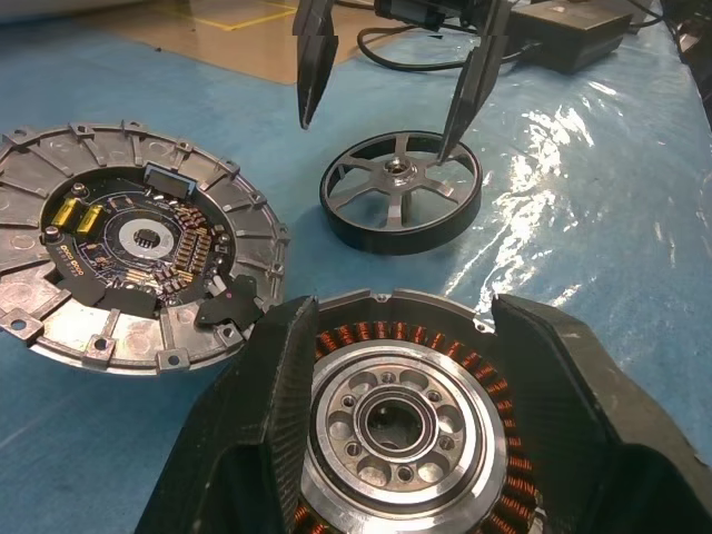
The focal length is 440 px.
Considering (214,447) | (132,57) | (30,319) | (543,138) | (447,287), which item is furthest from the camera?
(132,57)

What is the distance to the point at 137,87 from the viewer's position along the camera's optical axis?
0.373 meters

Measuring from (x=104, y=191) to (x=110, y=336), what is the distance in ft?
0.178

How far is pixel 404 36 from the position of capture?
21.92 inches

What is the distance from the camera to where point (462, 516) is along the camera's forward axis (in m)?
0.102

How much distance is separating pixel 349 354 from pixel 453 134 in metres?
0.116

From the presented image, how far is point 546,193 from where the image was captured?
280 mm

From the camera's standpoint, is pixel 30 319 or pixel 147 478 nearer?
pixel 30 319

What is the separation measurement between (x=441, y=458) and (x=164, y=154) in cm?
13.6

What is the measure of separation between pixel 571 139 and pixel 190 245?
31.6 centimetres

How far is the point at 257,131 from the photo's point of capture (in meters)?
0.322

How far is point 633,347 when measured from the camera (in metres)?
0.188

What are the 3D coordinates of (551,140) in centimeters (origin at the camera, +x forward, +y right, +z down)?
(34.0, 14.9, -10.1)

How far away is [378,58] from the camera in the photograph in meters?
0.452

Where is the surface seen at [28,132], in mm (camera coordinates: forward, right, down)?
(127, -98, -41)

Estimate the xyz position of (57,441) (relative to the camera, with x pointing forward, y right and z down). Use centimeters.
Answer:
(13.4, -9.4, 5.3)

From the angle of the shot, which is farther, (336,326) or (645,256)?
(645,256)

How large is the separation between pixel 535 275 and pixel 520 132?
17.5 centimetres

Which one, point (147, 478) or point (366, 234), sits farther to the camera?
point (366, 234)

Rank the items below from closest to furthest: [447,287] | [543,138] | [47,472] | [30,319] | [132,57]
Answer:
[30,319]
[47,472]
[447,287]
[543,138]
[132,57]

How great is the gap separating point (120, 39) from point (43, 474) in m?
0.498

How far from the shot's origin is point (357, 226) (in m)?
0.207

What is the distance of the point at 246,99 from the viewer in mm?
366
